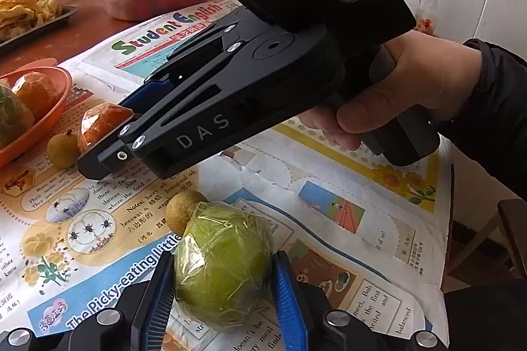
(1) For the log: distance between the plastic-wrapped green fruit at (222, 255) and the newspaper at (86, 230)? In centimeters, please.
Solution: 8.8 centimeters
(2) gripper aperture needed for the plastic-wrapped green fruit at (222, 255)? In centimeters, please.
Solution: 3.6 centimeters
(3) At what distance from the camera does the newspaper at (86, 230) appear? In centimeters, please.
Solution: 15.0 centimeters
(4) How far off is the plastic-wrapped green fruit at (222, 255) from whoever took this picture? In centimeters, please.
Solution: 10.1 centimeters
